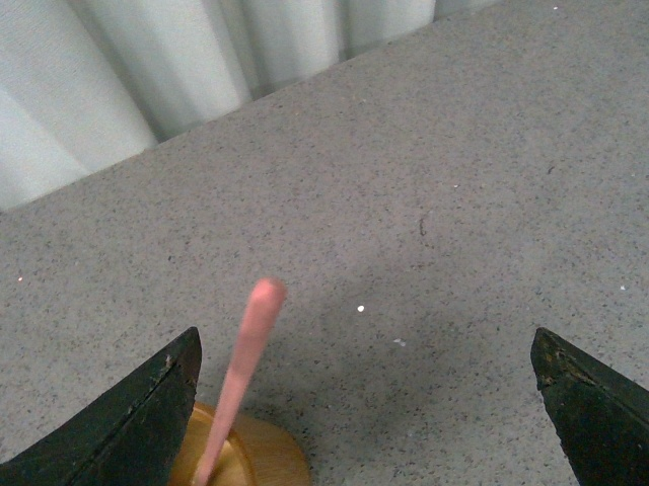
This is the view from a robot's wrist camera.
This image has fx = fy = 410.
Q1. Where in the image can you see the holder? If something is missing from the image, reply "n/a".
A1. column 241, row 459

